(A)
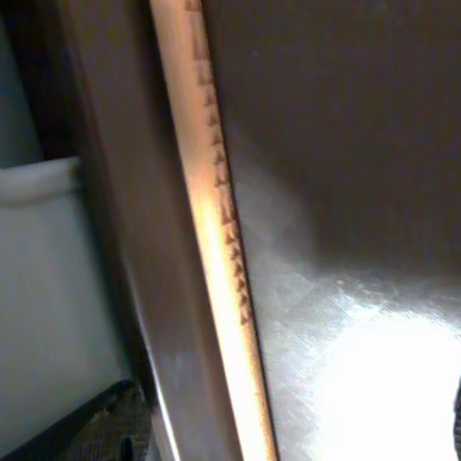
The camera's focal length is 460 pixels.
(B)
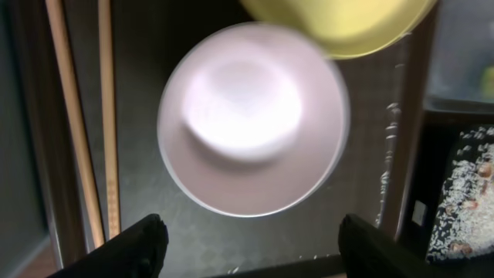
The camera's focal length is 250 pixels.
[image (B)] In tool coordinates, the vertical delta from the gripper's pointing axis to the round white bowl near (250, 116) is 0.3 cm up.
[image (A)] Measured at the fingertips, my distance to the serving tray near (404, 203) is 4.8 cm.
